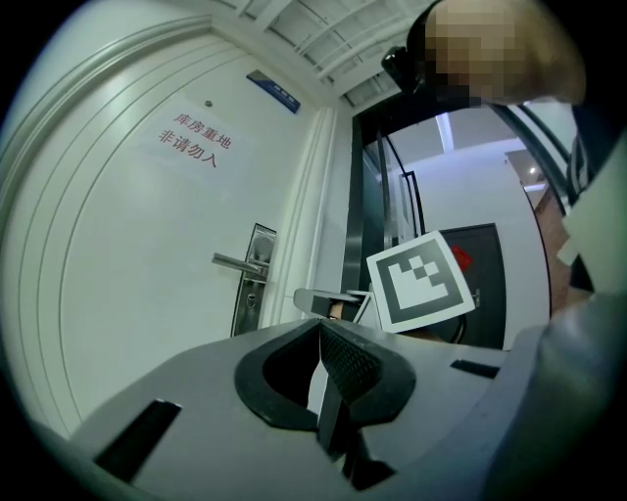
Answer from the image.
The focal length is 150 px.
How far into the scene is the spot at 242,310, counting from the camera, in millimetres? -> 331mm
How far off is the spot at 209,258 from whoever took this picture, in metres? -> 0.298m
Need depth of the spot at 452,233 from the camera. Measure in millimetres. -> 2434mm
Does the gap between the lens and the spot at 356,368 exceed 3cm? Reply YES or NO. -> YES
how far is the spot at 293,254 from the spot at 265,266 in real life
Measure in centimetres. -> 8.6cm
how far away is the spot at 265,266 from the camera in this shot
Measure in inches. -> 15.4in
